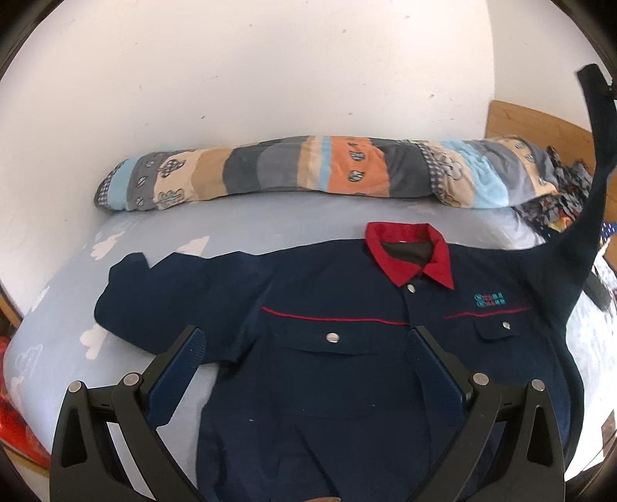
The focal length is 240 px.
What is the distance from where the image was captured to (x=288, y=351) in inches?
11.17

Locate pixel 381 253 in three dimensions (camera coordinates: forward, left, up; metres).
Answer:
(0.427, -0.139, 0.010)

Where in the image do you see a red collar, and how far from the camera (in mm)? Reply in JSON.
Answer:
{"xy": [408, 251], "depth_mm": 435}

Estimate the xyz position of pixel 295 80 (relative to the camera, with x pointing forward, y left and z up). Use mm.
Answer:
(901, 53, 846)

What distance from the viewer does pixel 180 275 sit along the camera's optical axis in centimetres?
39.9

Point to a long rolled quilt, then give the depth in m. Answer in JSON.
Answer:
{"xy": [309, 170], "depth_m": 0.672}

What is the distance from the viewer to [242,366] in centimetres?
26.5

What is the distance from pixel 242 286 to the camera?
38.4 cm

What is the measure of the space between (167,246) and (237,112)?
0.822m

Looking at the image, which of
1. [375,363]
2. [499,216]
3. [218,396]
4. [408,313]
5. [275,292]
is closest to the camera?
[218,396]

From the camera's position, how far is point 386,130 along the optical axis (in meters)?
1.032

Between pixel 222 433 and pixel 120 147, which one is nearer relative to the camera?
pixel 222 433

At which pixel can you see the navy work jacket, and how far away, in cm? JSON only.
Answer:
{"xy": [346, 347], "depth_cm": 28.4}

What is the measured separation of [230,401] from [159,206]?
0.787 meters

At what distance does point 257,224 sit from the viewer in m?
0.618

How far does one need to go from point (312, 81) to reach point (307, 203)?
2.346ft

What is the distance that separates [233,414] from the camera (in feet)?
0.684

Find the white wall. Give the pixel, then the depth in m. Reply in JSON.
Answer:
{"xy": [270, 76], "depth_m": 0.885}

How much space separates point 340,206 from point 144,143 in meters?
1.137

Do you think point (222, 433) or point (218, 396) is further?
point (218, 396)

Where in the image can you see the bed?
(61, 308)

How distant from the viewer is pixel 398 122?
0.997 m
